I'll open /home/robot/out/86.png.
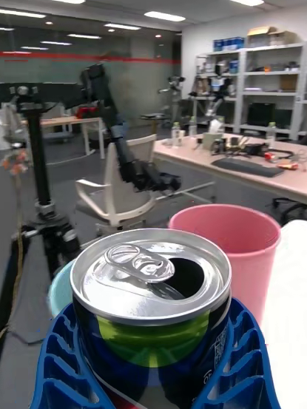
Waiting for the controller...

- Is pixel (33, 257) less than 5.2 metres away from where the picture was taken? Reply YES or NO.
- YES
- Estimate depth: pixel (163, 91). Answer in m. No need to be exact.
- 8.0 metres
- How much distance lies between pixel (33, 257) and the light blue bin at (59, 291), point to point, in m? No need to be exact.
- 2.2 metres
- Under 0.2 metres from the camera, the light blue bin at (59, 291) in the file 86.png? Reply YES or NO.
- NO
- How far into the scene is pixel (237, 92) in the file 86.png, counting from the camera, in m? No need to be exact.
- 7.2 metres
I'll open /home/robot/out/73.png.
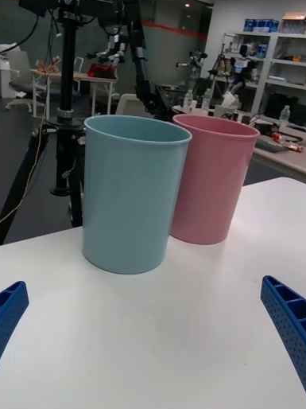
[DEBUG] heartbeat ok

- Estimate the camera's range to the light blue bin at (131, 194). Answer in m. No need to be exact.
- 0.4 metres
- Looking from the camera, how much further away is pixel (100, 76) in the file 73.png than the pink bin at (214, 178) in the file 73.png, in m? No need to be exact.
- 4.3 metres
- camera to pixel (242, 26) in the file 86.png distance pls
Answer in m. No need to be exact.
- 6.8 metres
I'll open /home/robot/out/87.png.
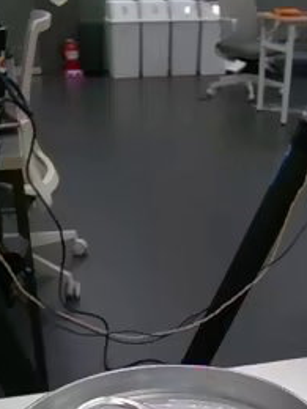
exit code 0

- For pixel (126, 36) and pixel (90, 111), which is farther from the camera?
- pixel (126, 36)
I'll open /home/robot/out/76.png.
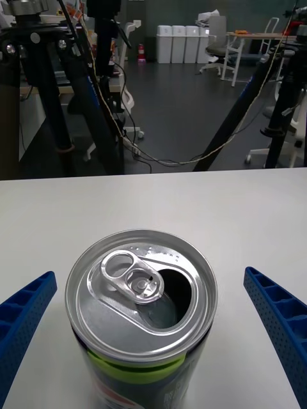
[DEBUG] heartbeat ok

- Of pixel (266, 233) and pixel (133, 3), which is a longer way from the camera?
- pixel (133, 3)
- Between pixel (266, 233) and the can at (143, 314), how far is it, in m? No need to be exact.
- 0.2 metres
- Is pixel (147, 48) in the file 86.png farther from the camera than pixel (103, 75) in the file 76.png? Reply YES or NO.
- YES
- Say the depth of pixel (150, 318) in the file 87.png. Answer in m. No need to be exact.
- 2.1 metres
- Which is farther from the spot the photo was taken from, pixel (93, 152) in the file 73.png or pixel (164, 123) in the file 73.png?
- pixel (164, 123) in the file 73.png
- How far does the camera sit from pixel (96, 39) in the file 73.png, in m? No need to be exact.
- 6.9 metres
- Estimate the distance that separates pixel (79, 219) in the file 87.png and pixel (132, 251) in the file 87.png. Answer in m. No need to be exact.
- 0.4 metres
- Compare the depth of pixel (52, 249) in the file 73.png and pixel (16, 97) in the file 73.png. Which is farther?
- pixel (16, 97) in the file 73.png
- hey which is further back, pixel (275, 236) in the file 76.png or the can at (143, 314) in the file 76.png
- pixel (275, 236) in the file 76.png
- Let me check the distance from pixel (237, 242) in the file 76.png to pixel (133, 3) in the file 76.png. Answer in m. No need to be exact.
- 6.5 metres
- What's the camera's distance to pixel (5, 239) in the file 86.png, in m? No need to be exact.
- 2.6 metres
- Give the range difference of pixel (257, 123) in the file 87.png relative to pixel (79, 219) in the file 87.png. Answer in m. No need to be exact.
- 1.8 metres
